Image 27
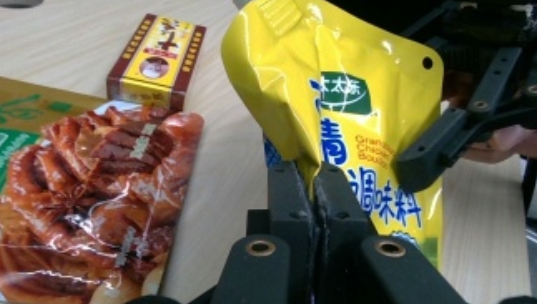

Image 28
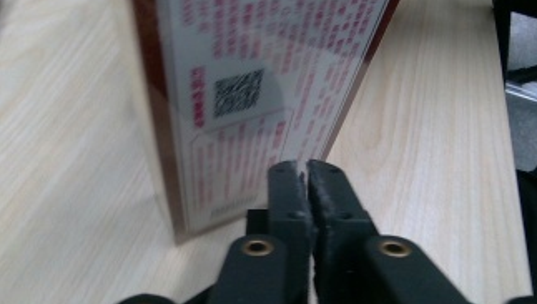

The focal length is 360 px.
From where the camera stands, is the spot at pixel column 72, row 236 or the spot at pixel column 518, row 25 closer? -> The spot at pixel column 72, row 236 is closest.
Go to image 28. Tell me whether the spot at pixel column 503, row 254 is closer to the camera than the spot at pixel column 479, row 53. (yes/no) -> Yes.
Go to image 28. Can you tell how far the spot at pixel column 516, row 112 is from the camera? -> Depth: 109.3cm.
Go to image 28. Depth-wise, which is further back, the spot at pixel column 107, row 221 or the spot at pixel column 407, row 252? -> That would be the spot at pixel column 107, row 221.
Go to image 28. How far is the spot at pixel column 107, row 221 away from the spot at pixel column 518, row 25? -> Straight line: 162.8cm.
